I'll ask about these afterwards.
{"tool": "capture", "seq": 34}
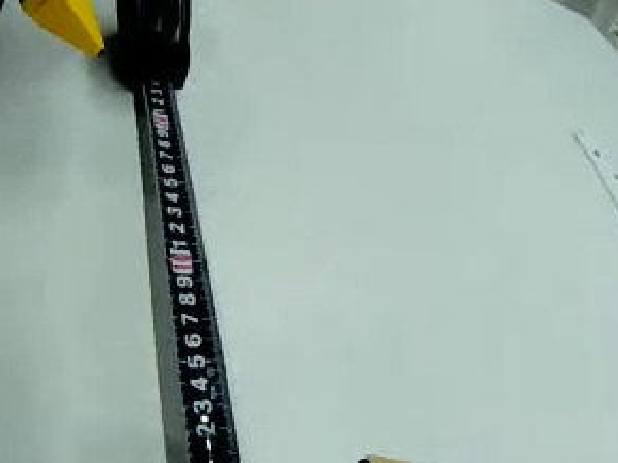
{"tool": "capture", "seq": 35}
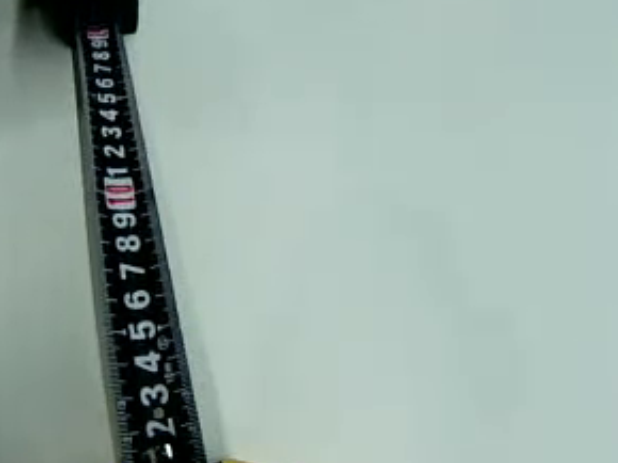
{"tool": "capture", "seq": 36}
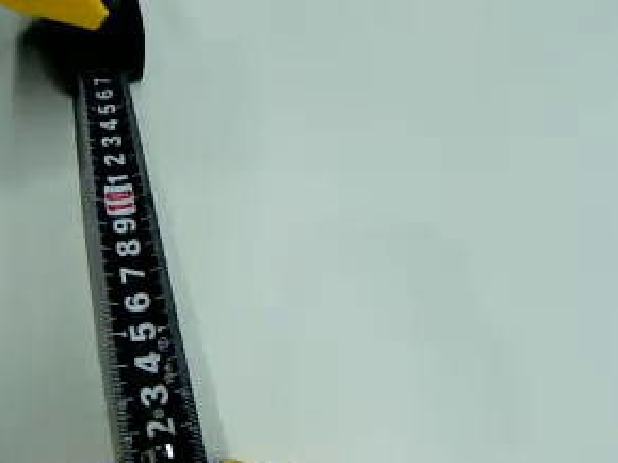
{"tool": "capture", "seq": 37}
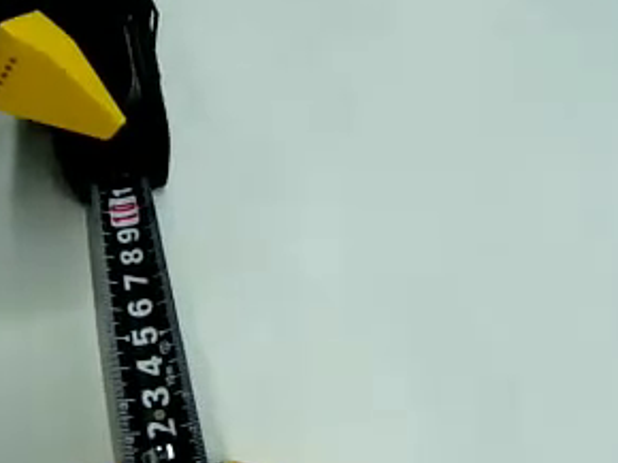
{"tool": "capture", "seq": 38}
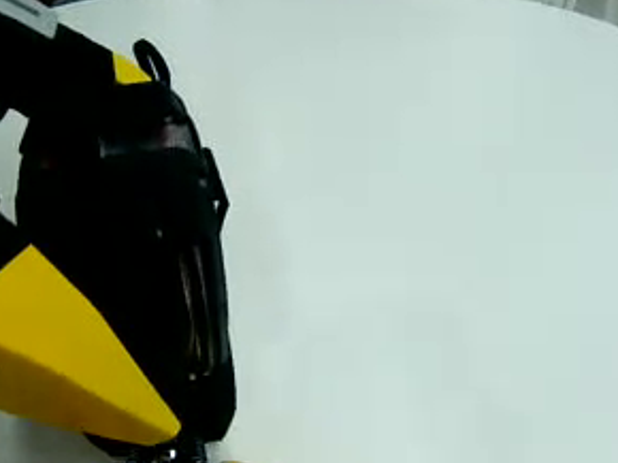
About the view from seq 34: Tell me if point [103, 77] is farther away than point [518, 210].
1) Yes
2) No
2
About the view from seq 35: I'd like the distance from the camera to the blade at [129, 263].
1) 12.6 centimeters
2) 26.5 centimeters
1
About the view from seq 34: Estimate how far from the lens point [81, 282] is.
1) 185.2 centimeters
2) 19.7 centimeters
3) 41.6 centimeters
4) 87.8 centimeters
2
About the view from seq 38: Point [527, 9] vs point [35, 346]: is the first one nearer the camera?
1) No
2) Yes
1
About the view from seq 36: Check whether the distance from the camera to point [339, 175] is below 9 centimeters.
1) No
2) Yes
1
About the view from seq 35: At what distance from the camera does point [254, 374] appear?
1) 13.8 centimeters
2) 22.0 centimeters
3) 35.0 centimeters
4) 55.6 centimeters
1
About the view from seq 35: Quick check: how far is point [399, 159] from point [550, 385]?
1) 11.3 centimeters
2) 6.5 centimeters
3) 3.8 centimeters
1
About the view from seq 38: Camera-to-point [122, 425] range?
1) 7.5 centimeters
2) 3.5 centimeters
1
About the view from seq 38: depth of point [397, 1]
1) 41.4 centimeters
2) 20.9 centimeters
1
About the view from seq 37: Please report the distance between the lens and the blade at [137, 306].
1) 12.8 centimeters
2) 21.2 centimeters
1
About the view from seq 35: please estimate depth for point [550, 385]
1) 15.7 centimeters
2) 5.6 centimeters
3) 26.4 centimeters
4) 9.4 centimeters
1
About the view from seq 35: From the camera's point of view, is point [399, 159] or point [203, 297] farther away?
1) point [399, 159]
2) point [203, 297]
1
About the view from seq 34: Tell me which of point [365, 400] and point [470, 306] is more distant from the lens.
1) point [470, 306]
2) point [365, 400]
1
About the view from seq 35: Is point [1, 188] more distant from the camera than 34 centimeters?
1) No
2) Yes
1
